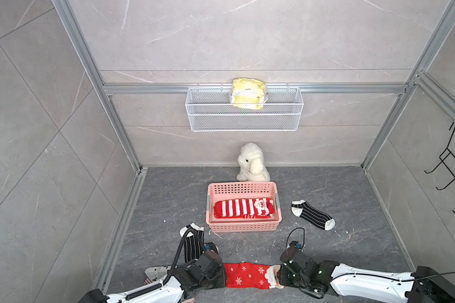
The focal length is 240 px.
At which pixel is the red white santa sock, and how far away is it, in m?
(243, 208), 1.022 m
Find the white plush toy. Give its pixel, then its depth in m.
(250, 160), 0.995 m
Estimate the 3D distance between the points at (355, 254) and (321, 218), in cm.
18.6
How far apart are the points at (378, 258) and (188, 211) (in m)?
0.795
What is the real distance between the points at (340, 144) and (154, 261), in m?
0.991
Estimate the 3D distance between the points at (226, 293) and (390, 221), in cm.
79.9
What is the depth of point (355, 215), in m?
1.050
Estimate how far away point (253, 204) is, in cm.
102.7
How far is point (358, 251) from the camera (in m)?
0.939
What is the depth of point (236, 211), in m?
1.019
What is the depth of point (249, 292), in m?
0.845
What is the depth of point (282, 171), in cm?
121.9
